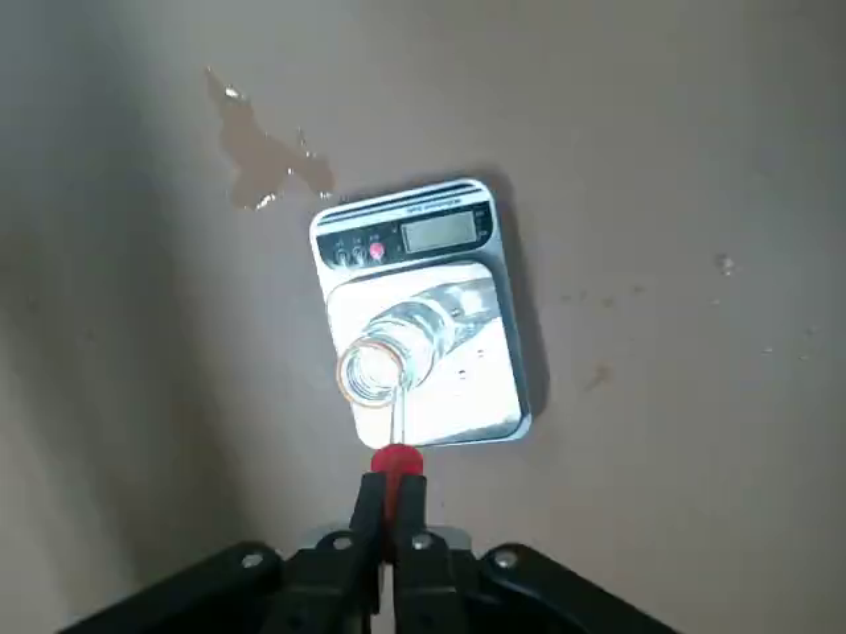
- I'd like the distance from the camera to the red-topped dropper. I need it in millimetres. A rough figure will do. Don't guess: give "not visible" if it isn't shown.
- About 161 millimeters.
